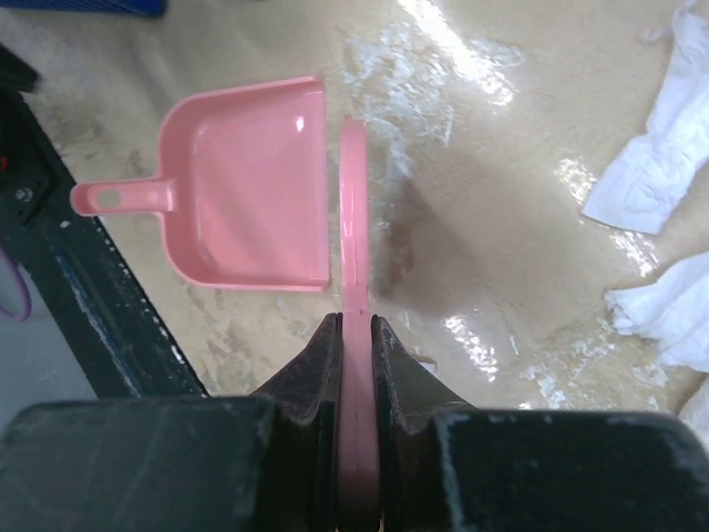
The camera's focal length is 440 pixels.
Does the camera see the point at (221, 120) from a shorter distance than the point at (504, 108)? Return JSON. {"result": false}
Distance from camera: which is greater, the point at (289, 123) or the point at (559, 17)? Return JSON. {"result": "point at (289, 123)"}
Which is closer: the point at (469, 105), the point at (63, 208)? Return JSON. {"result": "point at (469, 105)"}
